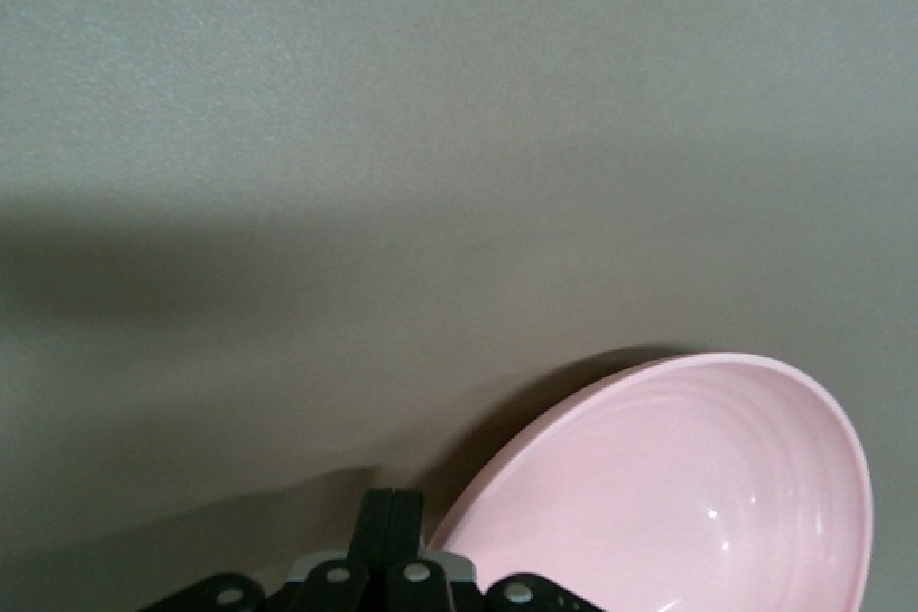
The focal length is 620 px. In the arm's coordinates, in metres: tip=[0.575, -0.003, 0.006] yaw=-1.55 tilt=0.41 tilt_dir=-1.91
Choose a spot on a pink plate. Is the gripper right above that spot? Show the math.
Pink plate: pixel (690, 493)
Spot straight below the gripper: (372, 494)
Error right in the picture: about 0.119 m
Error up in the picture: about -0.026 m
Picture right, in the arm's axes = (cos(yaw), sin(yaw)) = (cos(-1.55), sin(-1.55)) = (0.021, -1.000)
Picture up, in the arm's axes = (-sin(yaw), cos(yaw)) = (1.000, 0.021)
Move = error right * picture right + error up * picture up = 0.119 * (0.021, -1.000) + (-0.026) * (1.000, 0.021) = (-0.024, -0.120) m
Target = tip + move = (0.575, -0.003) + (-0.024, -0.120) = (0.551, -0.123) m
Distance to move = sqrt((-0.024)^2 + (-0.120)^2) = 0.122 m
Lined up (within 0.02 m)? 0.122 >= 0.02, so no
